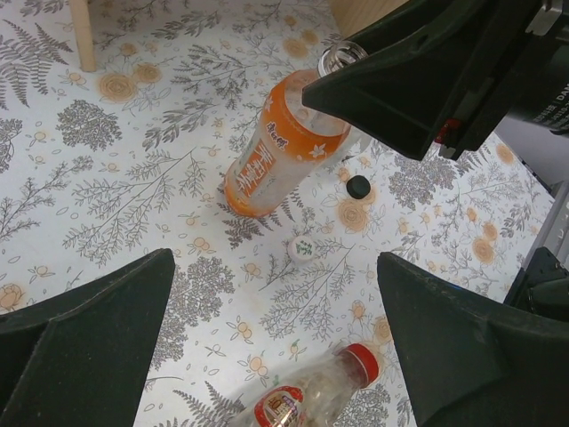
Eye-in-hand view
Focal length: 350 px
Operator: Considering only width, is the black cap seen at (358, 187) too wide to pass between fingers opened to 7 centimeters?
Robot: No
Operator: In the frame, which way do you look from the red cap seen at (362, 353) to find the black cap seen at (358, 187): down or up?
Robot: up
Operator: Down or up: in the picture, where is the red cap seen at (362, 353) compared with the orange bottle seen at (295, 137)?
Robot: down
